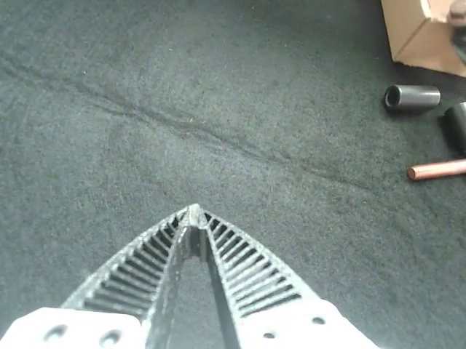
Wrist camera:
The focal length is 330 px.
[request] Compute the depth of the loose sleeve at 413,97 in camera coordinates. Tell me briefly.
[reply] 221 mm from the camera.
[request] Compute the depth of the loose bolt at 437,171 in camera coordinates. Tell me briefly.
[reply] 209 mm from the camera.
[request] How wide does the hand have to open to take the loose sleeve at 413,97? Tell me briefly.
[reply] roughly 18 mm
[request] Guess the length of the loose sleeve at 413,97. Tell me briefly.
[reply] 36 mm end to end.
